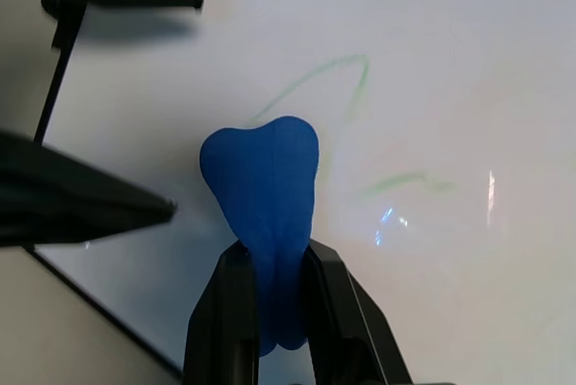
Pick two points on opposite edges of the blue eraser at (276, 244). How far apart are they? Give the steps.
Physical size ≈ 7.2 cm
Edge pixels: (254, 129), (296, 348)
Size in the image = √((296 - 254)² + (348 - 129)²) = 223 px
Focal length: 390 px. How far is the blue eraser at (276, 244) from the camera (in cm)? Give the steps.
Depth = focal length × physical size / size in the image = 390 × 7.2 / 223 = 12.6 cm
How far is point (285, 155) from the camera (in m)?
0.117
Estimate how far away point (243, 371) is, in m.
0.077
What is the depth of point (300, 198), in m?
0.118
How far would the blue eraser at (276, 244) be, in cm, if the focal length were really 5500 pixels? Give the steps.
Depth = focal length × physical size / size in the image = 5500 × 7.2 / 223 = 177.6 cm
